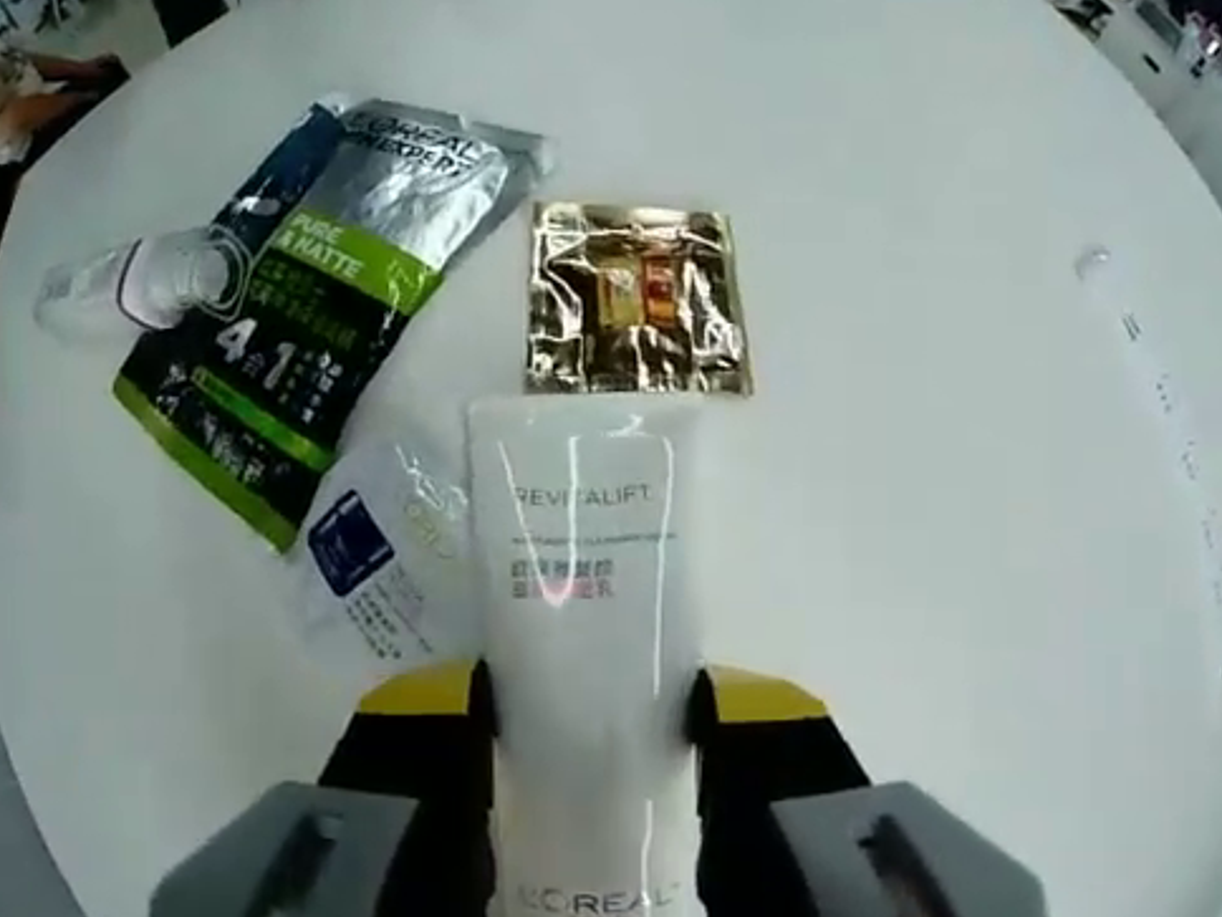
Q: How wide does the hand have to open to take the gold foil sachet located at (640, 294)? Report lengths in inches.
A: 2.5
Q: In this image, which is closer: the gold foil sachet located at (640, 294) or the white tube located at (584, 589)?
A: white tube
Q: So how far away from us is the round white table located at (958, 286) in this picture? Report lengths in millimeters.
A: 160
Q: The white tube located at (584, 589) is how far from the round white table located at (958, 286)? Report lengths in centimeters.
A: 17.0
